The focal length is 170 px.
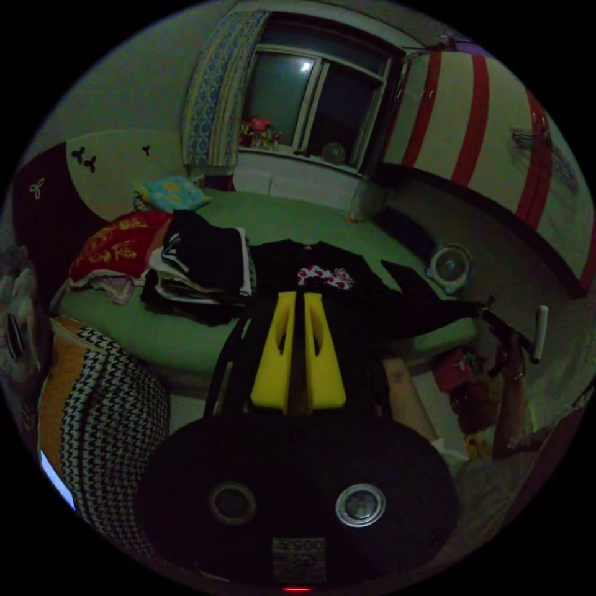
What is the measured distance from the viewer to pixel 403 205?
208.9 centimetres

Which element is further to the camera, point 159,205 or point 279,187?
point 279,187

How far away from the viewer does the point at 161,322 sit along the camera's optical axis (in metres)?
0.590

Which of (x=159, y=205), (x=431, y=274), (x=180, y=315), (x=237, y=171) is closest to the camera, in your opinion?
(x=180, y=315)

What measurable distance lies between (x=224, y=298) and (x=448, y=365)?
2.169 m

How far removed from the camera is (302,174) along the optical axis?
2076 millimetres

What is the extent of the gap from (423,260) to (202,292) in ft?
7.198

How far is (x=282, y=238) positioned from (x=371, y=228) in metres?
1.380

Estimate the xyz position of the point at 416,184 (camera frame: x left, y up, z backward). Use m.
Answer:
(-1.570, 1.629, -1.747)

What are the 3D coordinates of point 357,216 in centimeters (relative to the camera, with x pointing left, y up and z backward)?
(-78.2, 123.1, -221.2)

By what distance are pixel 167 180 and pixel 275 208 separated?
1.182 metres

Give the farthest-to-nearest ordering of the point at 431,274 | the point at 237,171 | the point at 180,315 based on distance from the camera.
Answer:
the point at 237,171, the point at 431,274, the point at 180,315

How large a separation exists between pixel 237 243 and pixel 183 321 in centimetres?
45.9

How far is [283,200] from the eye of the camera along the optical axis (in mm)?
2099

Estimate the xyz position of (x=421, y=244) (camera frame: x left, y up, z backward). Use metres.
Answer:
(-1.465, 0.731, -1.785)

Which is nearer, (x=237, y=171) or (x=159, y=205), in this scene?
(x=159, y=205)

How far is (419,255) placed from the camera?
1776mm

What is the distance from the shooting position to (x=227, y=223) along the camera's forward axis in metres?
1.278

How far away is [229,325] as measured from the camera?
2.246 ft

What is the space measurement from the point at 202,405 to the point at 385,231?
109.65 inches

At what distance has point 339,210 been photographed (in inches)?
92.74

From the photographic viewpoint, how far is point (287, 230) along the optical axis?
4.493 feet

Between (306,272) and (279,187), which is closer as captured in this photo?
(306,272)
